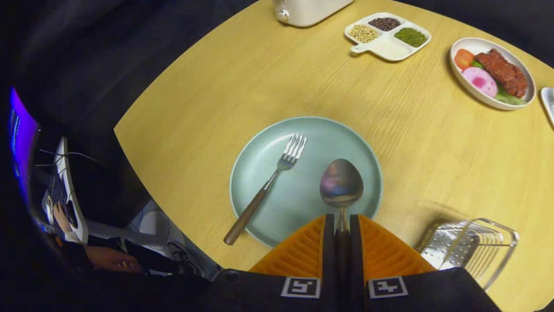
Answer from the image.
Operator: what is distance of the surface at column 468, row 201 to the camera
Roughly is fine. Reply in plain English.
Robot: I'd estimate 22 centimeters.
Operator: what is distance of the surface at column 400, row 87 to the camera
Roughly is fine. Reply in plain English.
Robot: I'd estimate 32 centimeters.
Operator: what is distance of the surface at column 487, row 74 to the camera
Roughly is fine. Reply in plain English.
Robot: I'd estimate 26 centimeters.
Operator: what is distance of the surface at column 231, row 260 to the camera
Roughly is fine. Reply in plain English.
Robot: I'd estimate 30 centimeters.
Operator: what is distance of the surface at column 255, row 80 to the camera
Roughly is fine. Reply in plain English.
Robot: I'd estimate 42 centimeters.
